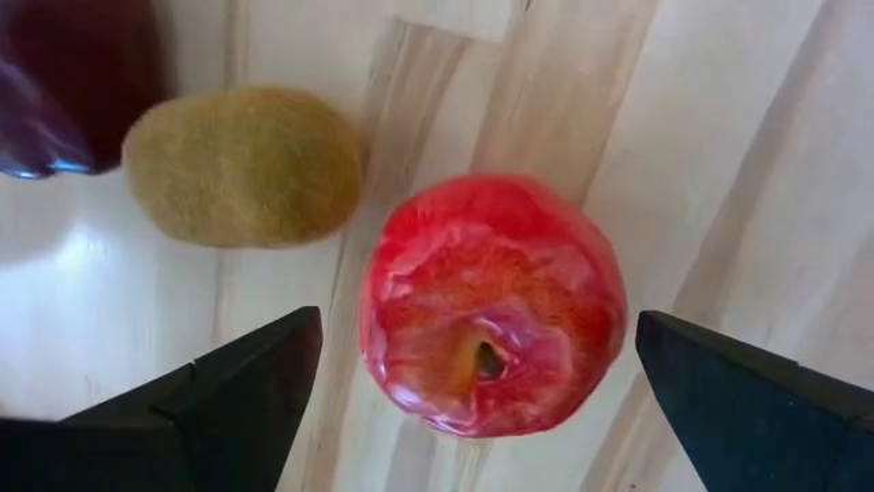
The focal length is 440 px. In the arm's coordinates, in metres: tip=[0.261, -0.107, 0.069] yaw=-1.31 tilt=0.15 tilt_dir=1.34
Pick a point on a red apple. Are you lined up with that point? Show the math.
Red apple: at (493, 301)
Spot straight below the gripper: (481, 327)
Error right in the image ≈ 0.003 m
Error up in the image ≈ 0.007 m
Image right, in the arm's axes = (cos(yaw), sin(yaw)) = (cos(-1.31), sin(-1.31)) = (0.258, -0.966)
Image up, in the arm's axes = (-sin(yaw), cos(yaw)) = (0.966, 0.258)
Move = error right × image right + error up × image up = 0.003 × (0.258, -0.966) + 0.007 × (0.966, 0.258) = (0.008, -0.001) m
Target = tip + move = (0.261, -0.107) + (0.008, -0.001) = (0.269, -0.108) m
Length of the move = √(0.008² + (-0.001)²) = 0.008 m
Lined up (within 0.02 m)? 0.008 < 0.02, so yes
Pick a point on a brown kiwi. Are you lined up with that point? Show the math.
Brown kiwi: at (245, 163)
Spot straight below the gripper: (481, 327)
Error right in the image ≈ -0.069 m
Error up in the image ≈ 0.038 m
Image right, in the arm's axes = (cos(yaw), sin(yaw)) = (cos(-1.31), sin(-1.31)) = (0.258, -0.966)
Image up, in the arm's axes = (-sin(yaw), cos(yaw)) = (0.966, 0.258)
Move = error right × image right + error up × image up = -0.069 × (0.258, -0.966) + 0.038 × (0.966, 0.258) = (0.019, 0.076) m
Target = tip + move = (0.261, -0.107) + (0.019, 0.076) = (0.280, -0.031) m
Length of the move = √(0.019² + 0.076²) = 0.078 m
Lined up (within 0.02 m)? 0.078 ≥ 0.02, so no
